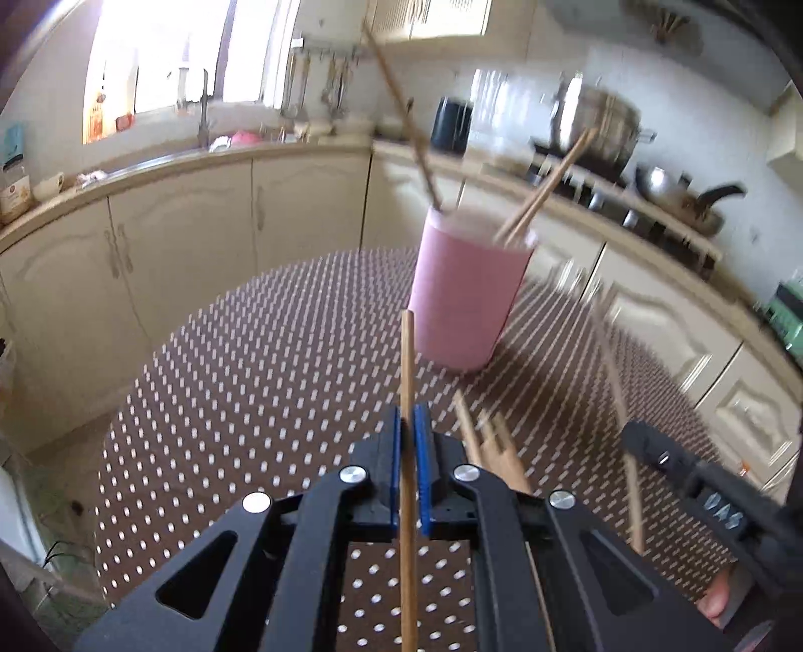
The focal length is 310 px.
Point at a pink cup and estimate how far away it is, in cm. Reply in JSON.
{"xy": [466, 281], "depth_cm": 20.2}
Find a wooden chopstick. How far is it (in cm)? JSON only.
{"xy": [408, 517], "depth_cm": 10.6}
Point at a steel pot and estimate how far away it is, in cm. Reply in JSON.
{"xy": [583, 107], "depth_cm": 58.2}
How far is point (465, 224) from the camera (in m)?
0.194
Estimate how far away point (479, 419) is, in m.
0.212
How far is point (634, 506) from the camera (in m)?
0.157
